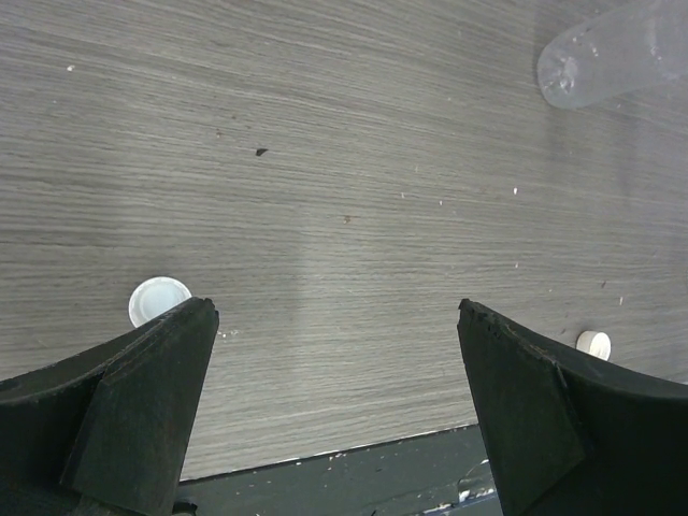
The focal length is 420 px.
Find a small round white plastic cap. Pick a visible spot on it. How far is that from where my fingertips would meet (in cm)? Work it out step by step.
Where the fingertips would meet: at (335, 312), depth ≈ 14.9 cm
Small round white plastic cap: at (158, 295), depth ≈ 21.2 cm
Ahead = object depth - fingertip depth = 21.2 - 14.9 = 6.3 cm
Right of the fingertips ≈ -9.1 cm
Down from the fingertips ≈ -0.1 cm
Total distance = √(ahead² + right² + down²) = √(6.3² + (-9.1)² + (-0.1)²) = 11.1 cm
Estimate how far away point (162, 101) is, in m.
0.224
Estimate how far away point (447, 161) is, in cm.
31.4
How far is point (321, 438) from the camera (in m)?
0.273
